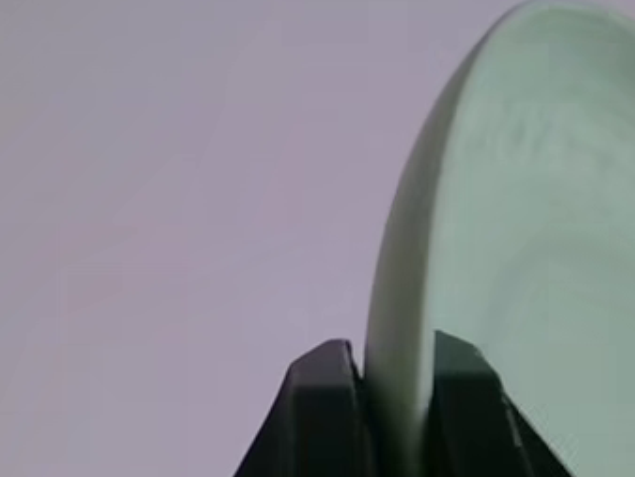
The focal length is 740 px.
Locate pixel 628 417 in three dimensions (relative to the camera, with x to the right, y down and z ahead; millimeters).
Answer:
(65, 38, 153)

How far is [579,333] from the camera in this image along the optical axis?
5.94 inches

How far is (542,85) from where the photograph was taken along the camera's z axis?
152mm

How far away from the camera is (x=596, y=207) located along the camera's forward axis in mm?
166

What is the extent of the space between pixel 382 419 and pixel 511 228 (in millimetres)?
77

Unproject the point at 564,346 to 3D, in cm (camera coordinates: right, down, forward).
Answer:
(4.9, 2.1, 14.6)

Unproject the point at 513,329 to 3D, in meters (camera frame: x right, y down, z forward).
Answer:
(0.036, 0.017, 0.137)

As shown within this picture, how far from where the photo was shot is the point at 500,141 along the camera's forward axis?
5.68 inches

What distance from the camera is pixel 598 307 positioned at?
15.9cm

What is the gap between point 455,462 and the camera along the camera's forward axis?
67 millimetres

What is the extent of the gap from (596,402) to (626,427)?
11mm

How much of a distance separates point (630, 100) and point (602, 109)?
0.01 m

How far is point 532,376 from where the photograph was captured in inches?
5.35

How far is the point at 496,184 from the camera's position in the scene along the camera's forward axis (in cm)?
14.3

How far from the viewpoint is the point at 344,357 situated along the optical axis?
84 mm

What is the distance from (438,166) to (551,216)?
0.07 meters
